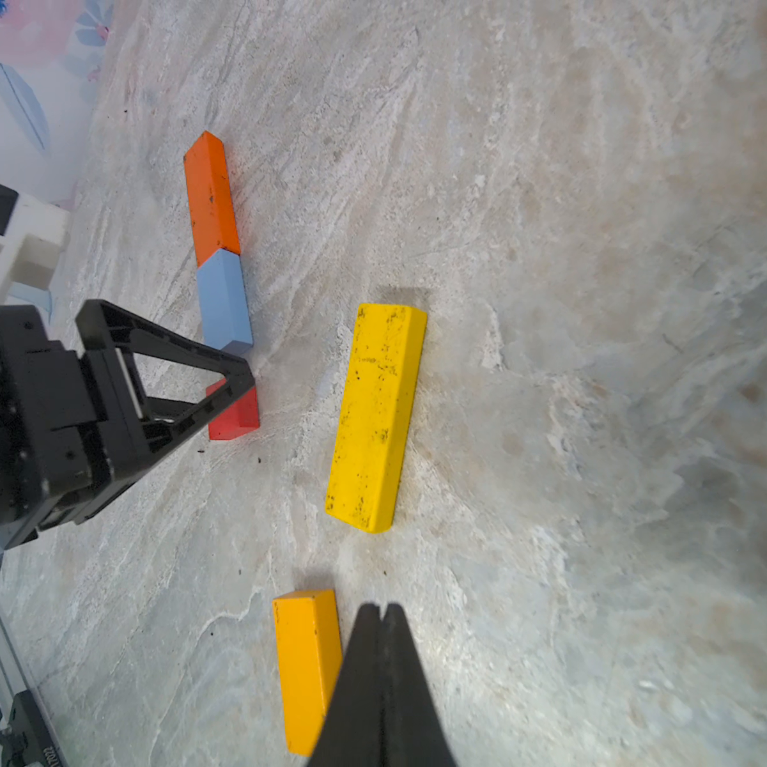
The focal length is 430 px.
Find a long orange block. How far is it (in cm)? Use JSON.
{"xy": [215, 227], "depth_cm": 27.2}
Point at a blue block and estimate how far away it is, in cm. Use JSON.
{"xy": [218, 278], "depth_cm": 26.3}
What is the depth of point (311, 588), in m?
0.214
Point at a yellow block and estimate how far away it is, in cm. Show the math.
Location: (389, 328)
Opposite edges: (341, 411), (408, 422)
Size in the image = sqrt((408 - 341)^2 + (422 - 411)^2) = 68 px
Real size ≈ 3.1 cm
Depth = focal length * real size / size in the image = 430 * 3.1 / 68 = 19.6 cm
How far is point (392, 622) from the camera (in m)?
0.086
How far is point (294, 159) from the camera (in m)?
0.256
